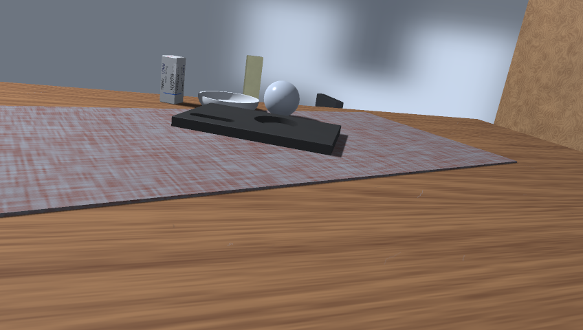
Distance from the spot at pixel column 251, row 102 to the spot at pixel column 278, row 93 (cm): 6.8cm
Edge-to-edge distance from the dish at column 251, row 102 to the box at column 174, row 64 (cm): 1.8cm
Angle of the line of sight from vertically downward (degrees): 73 degrees
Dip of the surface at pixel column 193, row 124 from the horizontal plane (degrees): 90 degrees
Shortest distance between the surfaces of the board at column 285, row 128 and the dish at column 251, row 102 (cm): 0.5cm
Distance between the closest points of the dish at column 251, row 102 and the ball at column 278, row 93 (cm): 0.9cm
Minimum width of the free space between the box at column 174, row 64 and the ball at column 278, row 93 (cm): 9.9cm
